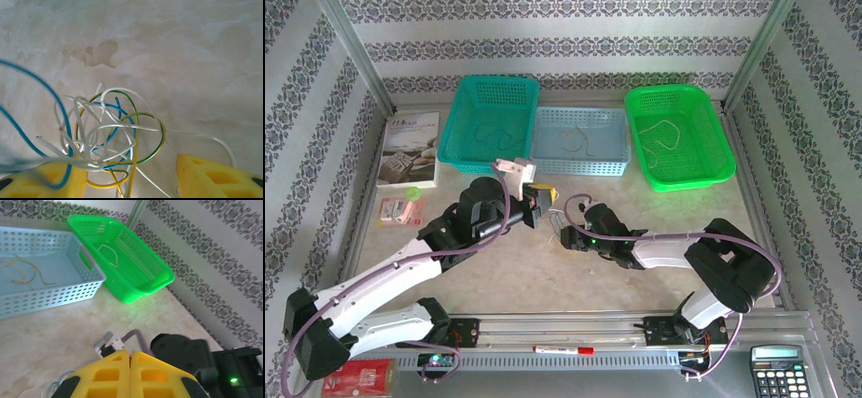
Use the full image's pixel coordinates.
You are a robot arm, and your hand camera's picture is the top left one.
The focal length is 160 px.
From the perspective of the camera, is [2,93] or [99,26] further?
[2,93]

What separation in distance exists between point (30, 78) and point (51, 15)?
85mm

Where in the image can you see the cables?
(111, 131)

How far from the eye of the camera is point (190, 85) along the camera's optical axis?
10.7cm

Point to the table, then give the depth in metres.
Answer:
[185, 50], 0.114 metres

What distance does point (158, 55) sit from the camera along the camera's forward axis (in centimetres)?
12.3

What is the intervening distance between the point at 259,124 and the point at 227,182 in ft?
0.127

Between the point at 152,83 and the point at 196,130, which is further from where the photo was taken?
the point at 152,83

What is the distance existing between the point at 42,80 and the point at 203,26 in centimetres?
17.0

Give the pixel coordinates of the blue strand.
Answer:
(49, 88)

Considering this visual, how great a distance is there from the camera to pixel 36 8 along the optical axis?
8.98 inches

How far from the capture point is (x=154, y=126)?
11.4 cm

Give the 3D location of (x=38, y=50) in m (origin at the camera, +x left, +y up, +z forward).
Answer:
(0.120, 0.063, 0.205)

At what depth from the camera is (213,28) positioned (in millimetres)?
107

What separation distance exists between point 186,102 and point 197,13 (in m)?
0.065

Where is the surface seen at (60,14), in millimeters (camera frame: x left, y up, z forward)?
(87, 106, 196)

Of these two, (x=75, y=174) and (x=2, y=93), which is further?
(x=2, y=93)

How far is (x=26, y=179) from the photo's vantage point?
64mm

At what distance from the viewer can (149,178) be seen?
0.355ft

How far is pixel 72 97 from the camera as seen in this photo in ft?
0.516
